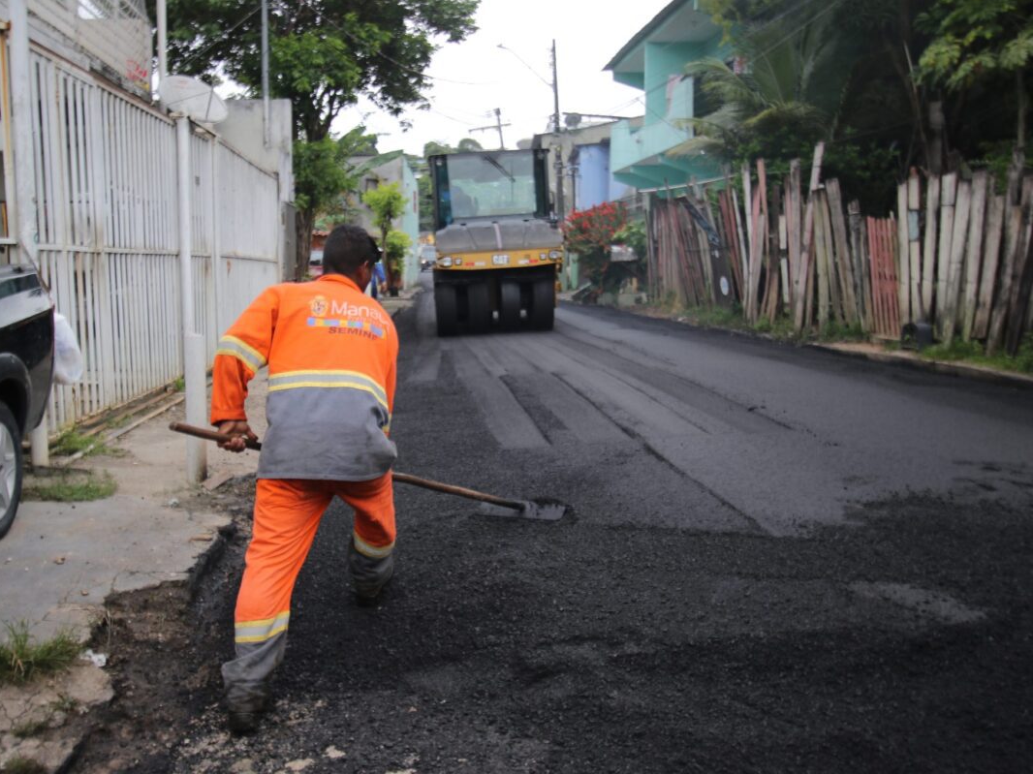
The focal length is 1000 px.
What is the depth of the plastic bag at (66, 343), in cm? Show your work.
Edges: (62, 314), (62, 385)
Physical size ≈ 39.9 cm
Size in the image = 385 - 314 = 71 px
Distance = focal length · physical size / size in the image = 1000 · 39.9 / 71 = 562.0 cm
